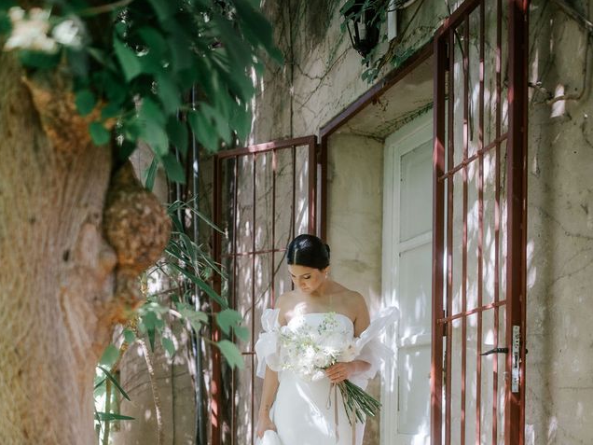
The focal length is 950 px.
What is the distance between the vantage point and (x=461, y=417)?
3.70 meters

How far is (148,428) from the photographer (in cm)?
667

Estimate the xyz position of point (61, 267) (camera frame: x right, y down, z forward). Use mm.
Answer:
(-480, 91, 1942)

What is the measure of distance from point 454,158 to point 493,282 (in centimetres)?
75

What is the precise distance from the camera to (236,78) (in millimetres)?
1858

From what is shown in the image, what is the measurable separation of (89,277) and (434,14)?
107 inches

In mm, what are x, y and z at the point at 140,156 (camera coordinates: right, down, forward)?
(-1116, -473, 6815)

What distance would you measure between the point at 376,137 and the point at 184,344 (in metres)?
2.16

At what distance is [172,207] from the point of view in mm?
4796

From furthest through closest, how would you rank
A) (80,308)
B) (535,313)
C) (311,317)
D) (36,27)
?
(311,317) → (535,313) → (80,308) → (36,27)

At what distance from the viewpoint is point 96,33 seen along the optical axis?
189 cm

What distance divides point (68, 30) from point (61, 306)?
0.58 metres

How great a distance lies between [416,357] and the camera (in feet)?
17.3

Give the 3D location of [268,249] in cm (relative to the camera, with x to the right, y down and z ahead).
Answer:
(-18, 18, 632)

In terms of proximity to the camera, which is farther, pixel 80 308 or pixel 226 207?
pixel 226 207

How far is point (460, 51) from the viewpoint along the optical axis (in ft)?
13.2

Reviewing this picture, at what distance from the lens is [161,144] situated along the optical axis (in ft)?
5.64

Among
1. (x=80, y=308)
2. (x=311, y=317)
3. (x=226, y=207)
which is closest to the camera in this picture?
(x=80, y=308)

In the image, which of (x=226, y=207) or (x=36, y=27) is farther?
(x=226, y=207)

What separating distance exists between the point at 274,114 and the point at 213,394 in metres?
1.90

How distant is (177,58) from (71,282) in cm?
54

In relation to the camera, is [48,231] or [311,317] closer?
[48,231]

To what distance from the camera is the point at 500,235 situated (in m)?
3.52
